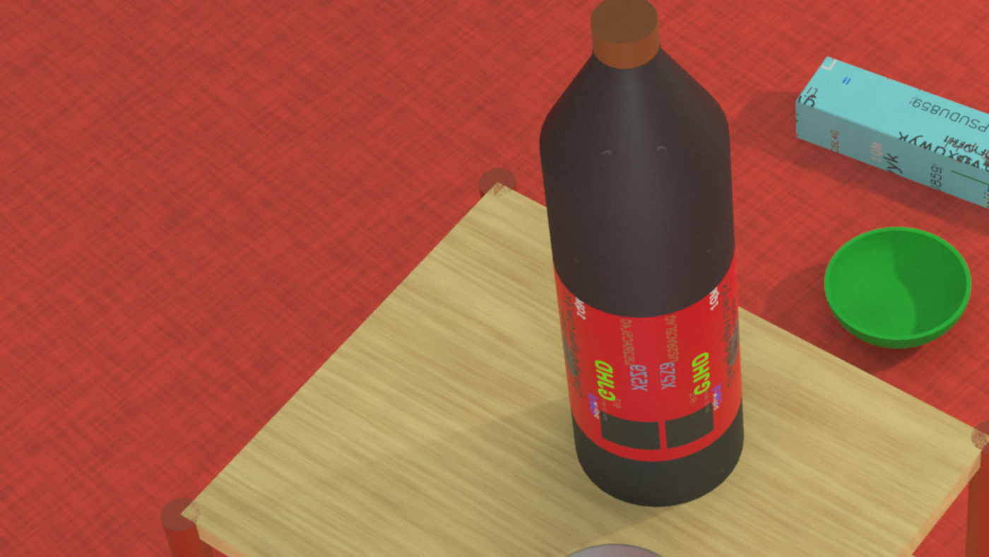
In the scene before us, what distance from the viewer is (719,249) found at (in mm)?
1419

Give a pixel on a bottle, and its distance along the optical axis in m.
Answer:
(645, 266), 1.399 m

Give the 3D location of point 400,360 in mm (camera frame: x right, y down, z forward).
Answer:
(-50, 44, 1622)

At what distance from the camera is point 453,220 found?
2.085 m

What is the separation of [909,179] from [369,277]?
1.229 feet

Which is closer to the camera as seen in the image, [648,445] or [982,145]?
[648,445]

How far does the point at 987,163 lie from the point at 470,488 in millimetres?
600

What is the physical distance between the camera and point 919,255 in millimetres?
2007

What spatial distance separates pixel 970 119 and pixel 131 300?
584mm

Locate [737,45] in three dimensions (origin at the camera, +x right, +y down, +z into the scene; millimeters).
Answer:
(174, -166, 2165)

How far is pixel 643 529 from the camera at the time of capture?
1539 mm

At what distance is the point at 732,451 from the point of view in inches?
60.79

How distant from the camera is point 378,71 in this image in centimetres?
218.1

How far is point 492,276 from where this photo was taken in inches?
65.11

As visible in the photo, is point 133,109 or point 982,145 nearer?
point 982,145

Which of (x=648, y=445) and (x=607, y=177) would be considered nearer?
(x=607, y=177)

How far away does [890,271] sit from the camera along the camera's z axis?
201.2cm

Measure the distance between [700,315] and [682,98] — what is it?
12.6 cm
